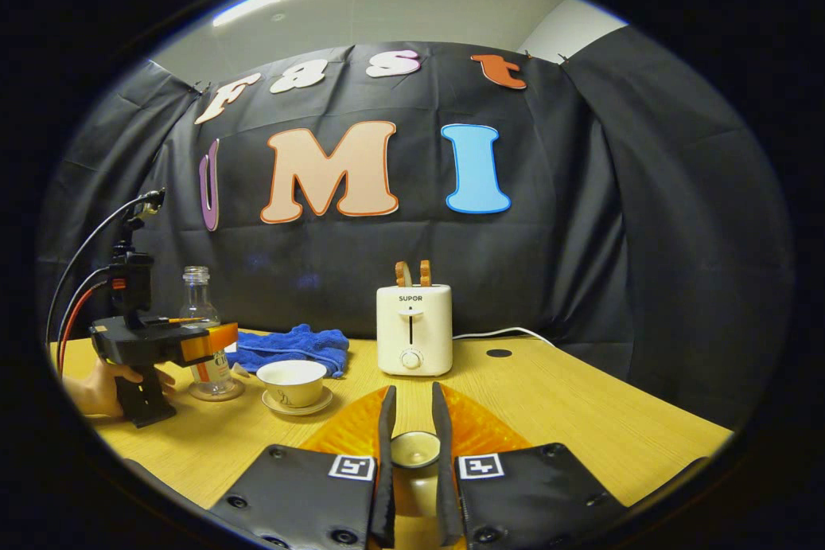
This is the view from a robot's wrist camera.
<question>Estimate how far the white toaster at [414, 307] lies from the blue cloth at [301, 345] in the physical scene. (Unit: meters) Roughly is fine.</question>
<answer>About 0.22 m apart.</answer>
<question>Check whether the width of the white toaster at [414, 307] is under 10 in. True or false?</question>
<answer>True.</answer>
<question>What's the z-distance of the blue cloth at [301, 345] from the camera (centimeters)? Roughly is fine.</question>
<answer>Approximately 40 cm.</answer>
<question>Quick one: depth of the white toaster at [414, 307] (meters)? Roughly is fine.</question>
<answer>0.39 m or so.</answer>
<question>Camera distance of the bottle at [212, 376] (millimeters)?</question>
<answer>239 mm, roughly.</answer>
